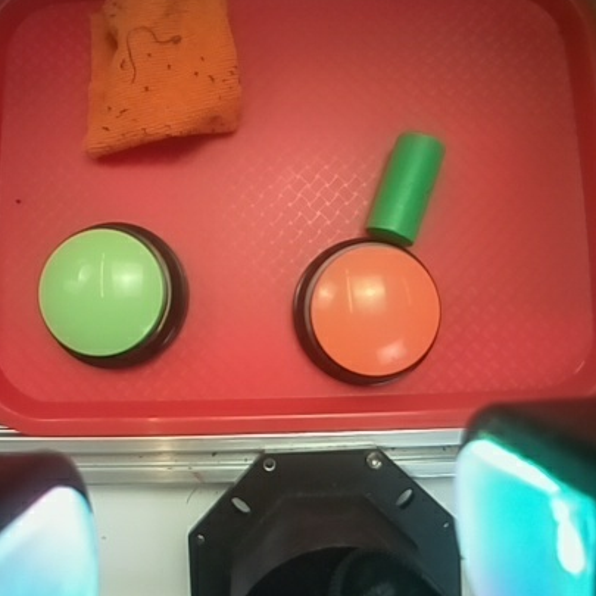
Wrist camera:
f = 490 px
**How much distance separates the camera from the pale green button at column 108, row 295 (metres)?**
Maybe 0.267 metres.

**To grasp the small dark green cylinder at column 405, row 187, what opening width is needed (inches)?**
Best guess: 1.2 inches.

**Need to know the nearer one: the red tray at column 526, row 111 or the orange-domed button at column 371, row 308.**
The orange-domed button is closer.

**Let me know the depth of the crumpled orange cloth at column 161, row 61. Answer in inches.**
Maybe 10.7 inches.

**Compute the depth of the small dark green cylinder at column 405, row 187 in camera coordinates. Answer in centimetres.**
The camera is 27.7 centimetres from the small dark green cylinder at column 405, row 187.

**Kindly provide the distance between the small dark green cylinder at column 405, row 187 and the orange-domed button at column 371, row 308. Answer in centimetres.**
That's roughly 7.3 centimetres.

